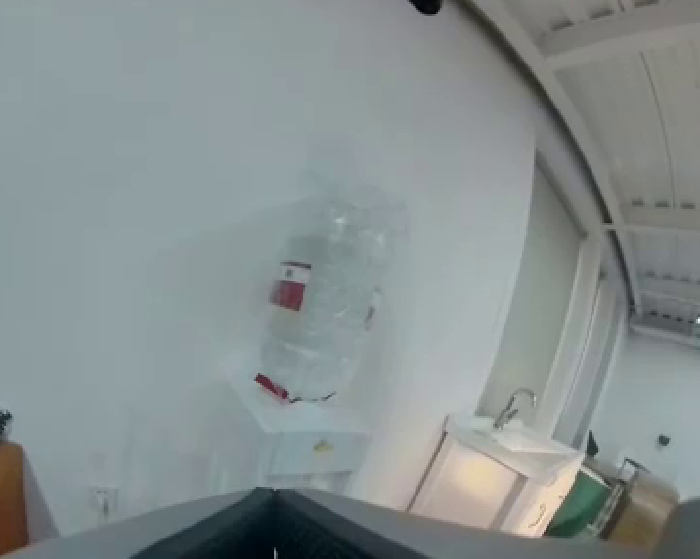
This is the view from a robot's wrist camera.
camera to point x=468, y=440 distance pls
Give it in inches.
46.8
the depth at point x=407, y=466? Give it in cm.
118.5
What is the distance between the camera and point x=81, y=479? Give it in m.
0.456
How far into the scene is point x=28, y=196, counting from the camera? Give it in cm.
43.4
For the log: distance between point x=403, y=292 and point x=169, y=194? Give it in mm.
805
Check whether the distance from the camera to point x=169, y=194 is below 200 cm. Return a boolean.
true
